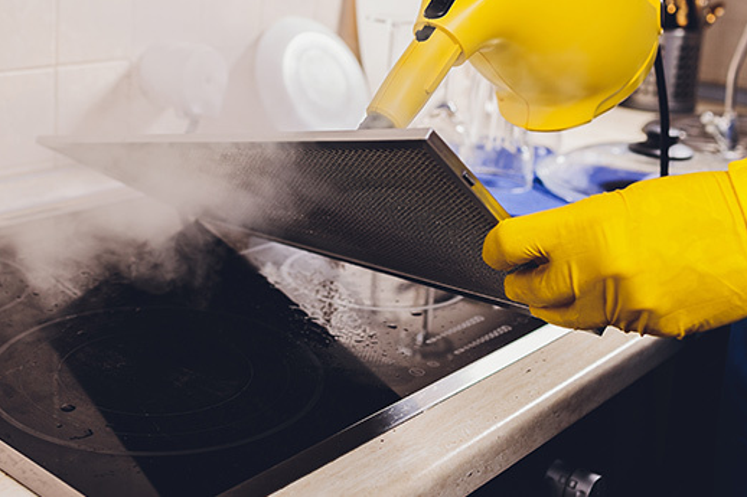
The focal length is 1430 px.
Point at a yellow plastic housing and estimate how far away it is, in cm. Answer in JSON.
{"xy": [541, 28], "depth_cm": 99.0}
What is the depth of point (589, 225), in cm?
88.6
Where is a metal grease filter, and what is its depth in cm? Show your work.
Pixel: (326, 195)
Edge pixels: (41, 139), (491, 225)
Size in the image = √((491 − 41)² + (225 − 139)²) = 458 px
Actual size ≈ 31.5 cm
Distance from the camera = focal length × actual size / size in the image = 1430 × 31.5 / 458 = 98.4 cm
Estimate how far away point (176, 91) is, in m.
1.331
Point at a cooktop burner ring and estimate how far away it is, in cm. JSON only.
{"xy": [149, 385], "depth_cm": 95.2}
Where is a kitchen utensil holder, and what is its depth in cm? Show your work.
Pixel: (674, 72)
Edge pixels: (653, 110), (697, 29)
Size in the image = √((697 − 653)² + (110 − 29)²) = 92 px
Actual size ≈ 11.7 cm
Distance from the camera = focal length × actual size / size in the image = 1430 × 11.7 / 92 = 181.9 cm
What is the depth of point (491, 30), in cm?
96.7
